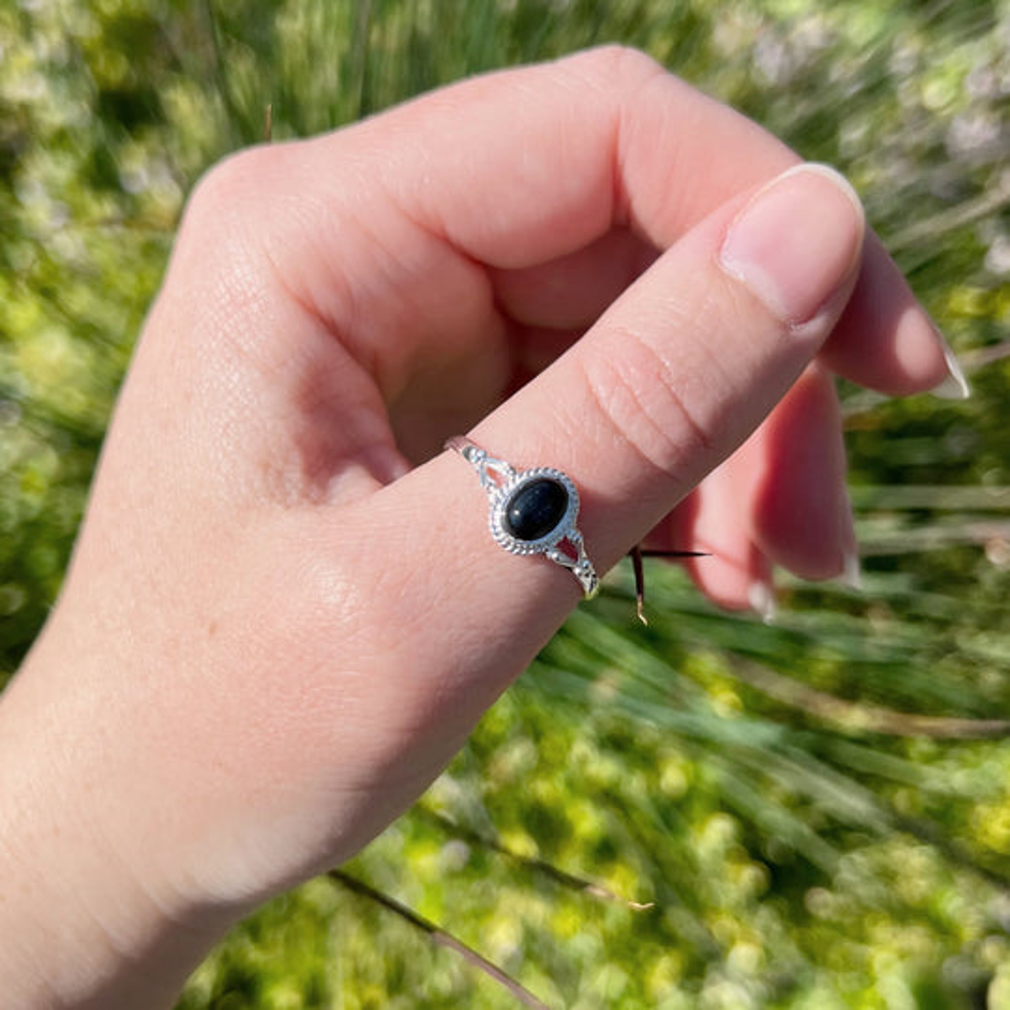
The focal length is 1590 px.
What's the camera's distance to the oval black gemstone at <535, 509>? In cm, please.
15.1 centimeters or so.
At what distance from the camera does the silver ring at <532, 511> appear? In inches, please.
About 5.9 inches from the camera.
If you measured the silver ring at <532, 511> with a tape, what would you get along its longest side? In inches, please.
close to 0.8 inches
